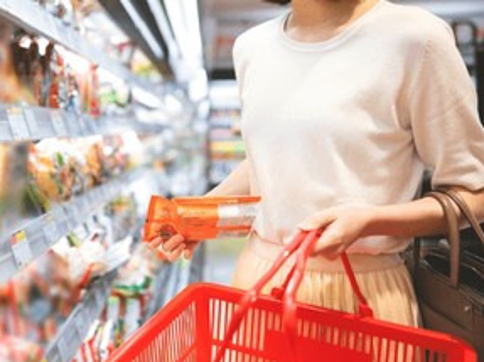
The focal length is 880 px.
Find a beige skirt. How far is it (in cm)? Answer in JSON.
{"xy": [336, 283], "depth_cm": 128.5}
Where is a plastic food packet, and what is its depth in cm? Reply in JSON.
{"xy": [199, 218], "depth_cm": 134.9}
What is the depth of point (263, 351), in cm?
128.2
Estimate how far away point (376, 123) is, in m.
1.225
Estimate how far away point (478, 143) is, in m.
1.207
